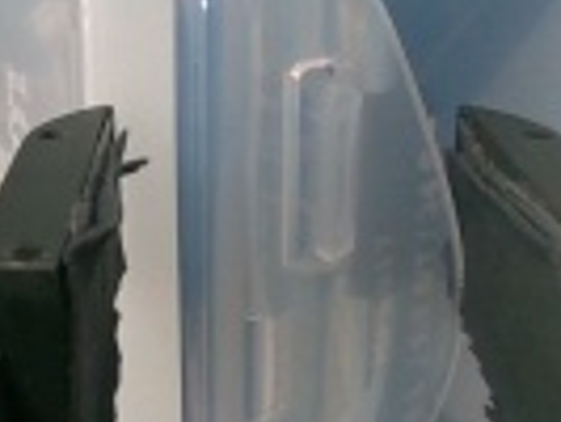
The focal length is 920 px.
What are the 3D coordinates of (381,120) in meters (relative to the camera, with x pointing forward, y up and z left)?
(0.097, 0.010, -0.010)

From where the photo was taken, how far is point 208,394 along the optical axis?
9.9cm

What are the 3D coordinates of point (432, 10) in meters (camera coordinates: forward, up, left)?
(0.106, 0.023, -0.017)

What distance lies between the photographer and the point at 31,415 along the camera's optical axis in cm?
7.4

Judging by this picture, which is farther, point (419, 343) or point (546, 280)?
point (419, 343)

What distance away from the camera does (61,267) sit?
0.071m

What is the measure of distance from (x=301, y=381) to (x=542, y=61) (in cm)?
5.7

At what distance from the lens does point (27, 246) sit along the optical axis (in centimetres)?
7.3

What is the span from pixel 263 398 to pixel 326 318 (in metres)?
0.011

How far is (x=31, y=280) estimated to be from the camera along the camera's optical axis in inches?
2.79

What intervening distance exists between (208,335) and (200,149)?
0.066 feet

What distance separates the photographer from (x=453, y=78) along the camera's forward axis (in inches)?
4.47

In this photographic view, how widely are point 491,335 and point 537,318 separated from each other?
1.2cm

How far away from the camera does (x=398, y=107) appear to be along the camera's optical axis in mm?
98

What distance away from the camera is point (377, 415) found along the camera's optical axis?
11.3 centimetres

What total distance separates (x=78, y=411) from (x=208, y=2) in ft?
0.130

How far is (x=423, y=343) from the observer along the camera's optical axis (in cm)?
11.4

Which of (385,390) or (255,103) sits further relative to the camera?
(385,390)

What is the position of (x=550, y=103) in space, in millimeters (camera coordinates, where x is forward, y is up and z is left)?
(134, 16, -38)

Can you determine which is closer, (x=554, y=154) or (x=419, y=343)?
(x=554, y=154)
